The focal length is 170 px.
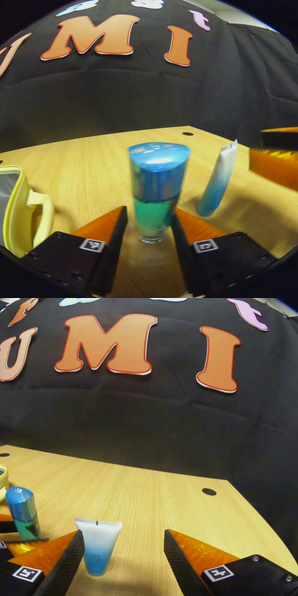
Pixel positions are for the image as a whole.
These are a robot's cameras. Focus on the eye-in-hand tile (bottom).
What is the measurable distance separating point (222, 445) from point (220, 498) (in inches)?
8.72

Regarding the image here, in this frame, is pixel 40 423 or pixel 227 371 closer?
pixel 227 371

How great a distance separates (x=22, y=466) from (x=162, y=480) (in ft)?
1.651

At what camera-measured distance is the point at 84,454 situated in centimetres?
65.8

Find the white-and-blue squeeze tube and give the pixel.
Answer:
[97, 546]

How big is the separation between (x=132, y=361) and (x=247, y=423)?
46.7cm

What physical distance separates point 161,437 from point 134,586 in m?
0.520

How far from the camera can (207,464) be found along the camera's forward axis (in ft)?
2.131

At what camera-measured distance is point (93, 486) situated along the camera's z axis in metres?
0.474

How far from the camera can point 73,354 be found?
50.9 centimetres

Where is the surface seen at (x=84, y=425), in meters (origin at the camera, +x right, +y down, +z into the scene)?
(-0.232, -0.098, 0.611)

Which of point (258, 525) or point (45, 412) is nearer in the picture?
point (258, 525)

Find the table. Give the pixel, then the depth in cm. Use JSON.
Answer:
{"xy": [152, 496], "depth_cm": 47.9}

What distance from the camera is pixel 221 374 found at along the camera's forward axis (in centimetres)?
51.6

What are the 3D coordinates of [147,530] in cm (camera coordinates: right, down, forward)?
(0.3, 19.5, 32.4)

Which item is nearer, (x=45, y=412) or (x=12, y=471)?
(x=12, y=471)

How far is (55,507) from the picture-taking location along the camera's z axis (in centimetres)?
33.4

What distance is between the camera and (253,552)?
26.9 cm

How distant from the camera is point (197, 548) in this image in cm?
10.1
